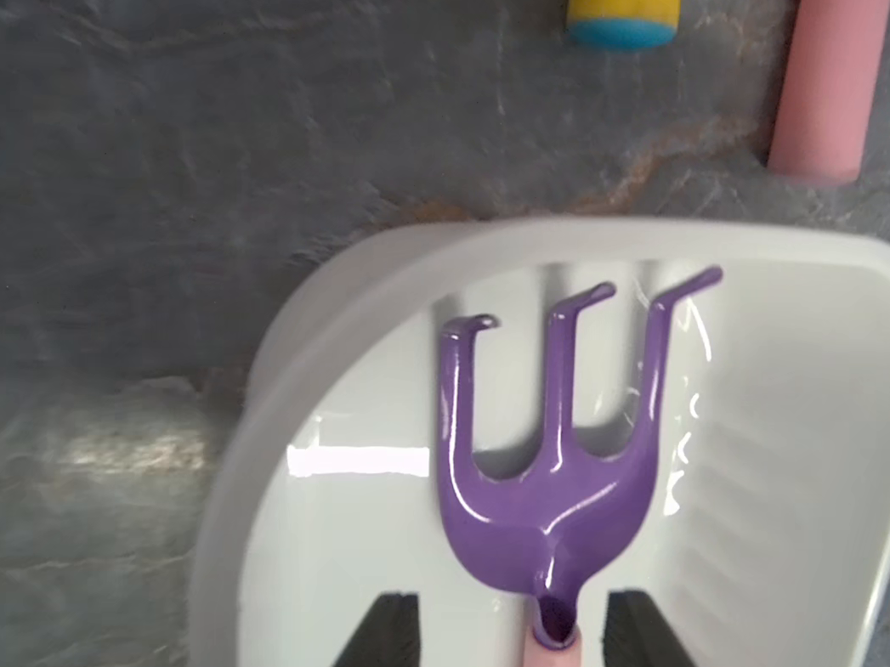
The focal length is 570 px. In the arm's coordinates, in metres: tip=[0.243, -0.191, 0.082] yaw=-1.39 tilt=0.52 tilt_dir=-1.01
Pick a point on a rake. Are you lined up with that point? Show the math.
Rake: pixel (549, 502)
Going straight down, the gripper lands at: (392, 450)
Offset right in the picture ≈ 0.042 m
Offset up in the picture ≈ -0.023 m
Picture right, in the arm's axes = (cos(yaw), sin(yaw)) = (cos(-1.39), sin(-1.39)) = (0.180, -0.984)
Picture up, in the arm's axes = (-sin(yaw), cos(yaw)) = (0.984, 0.180)
Move = offset right * picture right + offset up * picture up = 0.042 * (0.180, -0.984) + (-0.023) * (0.984, 0.180) = (-0.015, -0.045) m
New position = tip + move = (0.243, -0.191) + (-0.015, -0.045) = (0.228, -0.236) m
Length of the move = sqrt((-0.015)^2 + (-0.045)^2) = 0.047 m
Lined up (within 0.02 m)? 0.047 >= 0.02, so no
